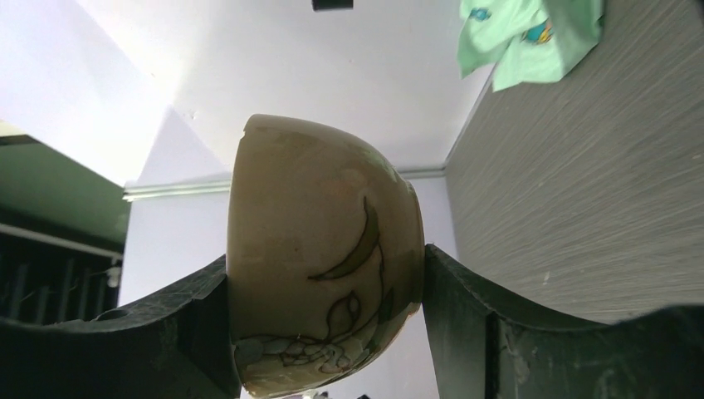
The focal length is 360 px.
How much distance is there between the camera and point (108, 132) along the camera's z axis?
0.765 meters

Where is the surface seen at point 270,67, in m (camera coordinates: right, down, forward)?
(-0.129, -0.227, 0.596)

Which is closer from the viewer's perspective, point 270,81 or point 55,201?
point 270,81

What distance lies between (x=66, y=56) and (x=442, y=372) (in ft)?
2.272

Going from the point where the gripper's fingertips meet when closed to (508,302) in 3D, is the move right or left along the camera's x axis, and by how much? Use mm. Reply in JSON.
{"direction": "right", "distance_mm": 40}

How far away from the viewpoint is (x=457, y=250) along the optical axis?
0.887 m

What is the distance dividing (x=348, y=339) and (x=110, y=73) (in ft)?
2.188

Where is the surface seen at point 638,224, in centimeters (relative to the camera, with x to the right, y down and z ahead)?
(24.9, 1.7, 30.3)

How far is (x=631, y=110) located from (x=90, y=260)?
2740 millimetres

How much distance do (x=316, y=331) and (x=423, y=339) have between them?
90.3 centimetres

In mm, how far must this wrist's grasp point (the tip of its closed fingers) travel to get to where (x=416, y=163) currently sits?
889

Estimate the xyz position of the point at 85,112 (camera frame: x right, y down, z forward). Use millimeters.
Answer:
(-512, -178, 692)

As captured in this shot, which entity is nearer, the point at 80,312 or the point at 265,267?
the point at 265,267

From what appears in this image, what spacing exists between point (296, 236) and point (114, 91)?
27.30 inches

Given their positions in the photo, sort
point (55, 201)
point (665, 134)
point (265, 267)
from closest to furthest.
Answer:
point (265, 267) → point (665, 134) → point (55, 201)

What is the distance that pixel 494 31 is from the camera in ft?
1.518

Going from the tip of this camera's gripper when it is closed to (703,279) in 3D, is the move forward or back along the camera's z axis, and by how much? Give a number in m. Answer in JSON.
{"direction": "forward", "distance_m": 0.101}

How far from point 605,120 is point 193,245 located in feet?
3.186

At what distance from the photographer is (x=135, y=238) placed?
1012 millimetres

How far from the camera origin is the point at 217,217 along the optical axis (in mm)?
1020

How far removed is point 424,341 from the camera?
926 mm

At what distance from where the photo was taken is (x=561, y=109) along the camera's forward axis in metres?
0.402

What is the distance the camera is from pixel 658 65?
0.272m

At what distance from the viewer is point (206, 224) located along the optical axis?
101.6 cm

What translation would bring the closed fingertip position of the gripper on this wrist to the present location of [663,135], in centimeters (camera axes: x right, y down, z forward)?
(24.5, -7.1, 12.3)

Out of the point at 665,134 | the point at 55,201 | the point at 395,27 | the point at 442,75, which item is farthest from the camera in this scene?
the point at 55,201

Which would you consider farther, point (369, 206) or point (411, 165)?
point (411, 165)
